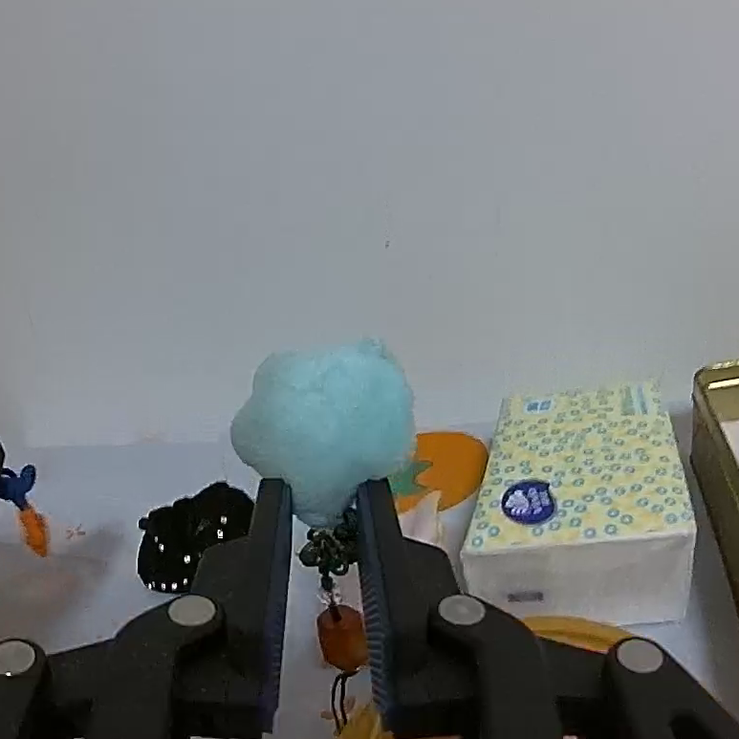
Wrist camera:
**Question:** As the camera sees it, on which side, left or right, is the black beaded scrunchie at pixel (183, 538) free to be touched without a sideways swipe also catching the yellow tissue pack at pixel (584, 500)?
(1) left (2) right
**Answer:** 1

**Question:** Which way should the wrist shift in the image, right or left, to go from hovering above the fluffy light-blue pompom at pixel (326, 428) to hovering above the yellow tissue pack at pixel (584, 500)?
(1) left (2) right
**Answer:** 2

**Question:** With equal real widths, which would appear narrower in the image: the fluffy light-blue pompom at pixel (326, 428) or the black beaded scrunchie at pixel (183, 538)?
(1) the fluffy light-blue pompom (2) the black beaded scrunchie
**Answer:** 2

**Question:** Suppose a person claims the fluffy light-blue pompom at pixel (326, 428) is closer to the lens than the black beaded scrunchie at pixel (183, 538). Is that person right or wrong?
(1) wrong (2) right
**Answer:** 2

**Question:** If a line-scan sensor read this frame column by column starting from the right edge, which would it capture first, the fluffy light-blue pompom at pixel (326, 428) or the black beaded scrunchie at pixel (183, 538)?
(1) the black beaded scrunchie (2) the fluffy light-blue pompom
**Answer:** 2

